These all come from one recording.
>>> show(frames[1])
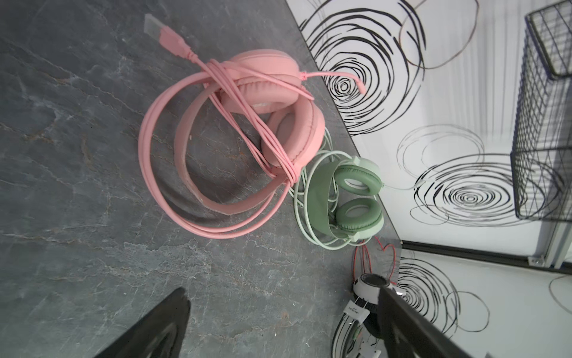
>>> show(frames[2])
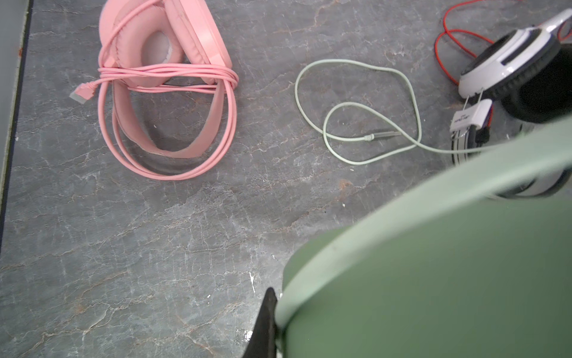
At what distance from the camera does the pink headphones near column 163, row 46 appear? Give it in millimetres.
278

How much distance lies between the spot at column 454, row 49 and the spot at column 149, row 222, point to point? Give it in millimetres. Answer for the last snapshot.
570

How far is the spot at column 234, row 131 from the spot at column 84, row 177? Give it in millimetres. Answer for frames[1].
161

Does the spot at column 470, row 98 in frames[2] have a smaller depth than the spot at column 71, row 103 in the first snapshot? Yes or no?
no

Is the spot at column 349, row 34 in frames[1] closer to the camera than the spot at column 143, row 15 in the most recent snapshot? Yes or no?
no

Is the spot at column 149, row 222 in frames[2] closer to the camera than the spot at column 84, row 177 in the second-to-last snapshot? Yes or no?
no

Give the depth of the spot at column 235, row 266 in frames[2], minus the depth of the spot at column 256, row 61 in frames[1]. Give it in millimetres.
71

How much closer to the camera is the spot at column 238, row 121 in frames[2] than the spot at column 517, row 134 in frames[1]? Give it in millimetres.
88

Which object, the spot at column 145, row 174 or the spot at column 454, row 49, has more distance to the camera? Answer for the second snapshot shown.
spot at column 454, row 49

